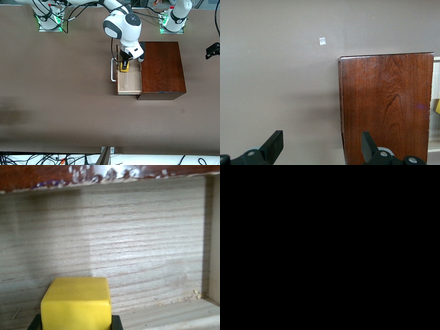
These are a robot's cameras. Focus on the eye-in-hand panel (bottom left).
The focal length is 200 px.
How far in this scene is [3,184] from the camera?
0.101 meters

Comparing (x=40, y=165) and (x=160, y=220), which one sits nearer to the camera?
(x=40, y=165)

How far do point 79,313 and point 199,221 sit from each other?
6.71 inches

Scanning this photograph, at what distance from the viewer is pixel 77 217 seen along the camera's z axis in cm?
19.5

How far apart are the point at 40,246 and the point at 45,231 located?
1.7 centimetres

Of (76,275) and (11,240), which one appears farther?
(76,275)

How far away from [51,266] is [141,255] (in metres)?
0.097

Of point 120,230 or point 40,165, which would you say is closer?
point 40,165

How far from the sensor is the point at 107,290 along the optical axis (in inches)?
6.17

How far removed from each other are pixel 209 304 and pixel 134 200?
5.82 inches

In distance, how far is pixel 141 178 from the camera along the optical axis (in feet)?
0.390

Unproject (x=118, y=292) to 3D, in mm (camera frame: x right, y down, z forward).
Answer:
(9, 50, 220)

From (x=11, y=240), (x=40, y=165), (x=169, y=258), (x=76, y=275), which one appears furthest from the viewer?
(x=169, y=258)

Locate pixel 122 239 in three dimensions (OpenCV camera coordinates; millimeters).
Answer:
(13, -9, 211)

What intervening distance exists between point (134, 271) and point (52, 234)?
0.316 feet

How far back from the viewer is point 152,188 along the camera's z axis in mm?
209

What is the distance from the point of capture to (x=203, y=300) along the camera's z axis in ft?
0.799

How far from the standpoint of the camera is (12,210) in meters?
0.180

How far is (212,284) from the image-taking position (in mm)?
241

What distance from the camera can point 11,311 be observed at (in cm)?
19.4

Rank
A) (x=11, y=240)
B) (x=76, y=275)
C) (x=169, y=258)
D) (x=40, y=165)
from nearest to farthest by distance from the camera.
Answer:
(x=40, y=165) < (x=11, y=240) < (x=76, y=275) < (x=169, y=258)

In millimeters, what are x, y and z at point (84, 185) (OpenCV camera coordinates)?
(-14, -35, 112)

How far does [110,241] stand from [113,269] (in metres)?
0.031
